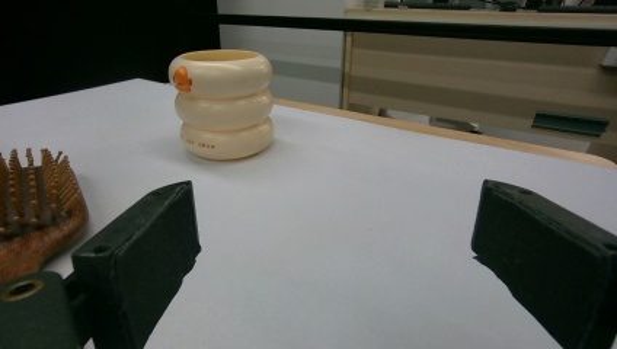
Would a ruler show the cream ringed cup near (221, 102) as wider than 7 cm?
yes
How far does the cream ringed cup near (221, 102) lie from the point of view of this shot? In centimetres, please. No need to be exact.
30 cm
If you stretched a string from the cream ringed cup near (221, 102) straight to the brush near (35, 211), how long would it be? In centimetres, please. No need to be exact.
16 cm
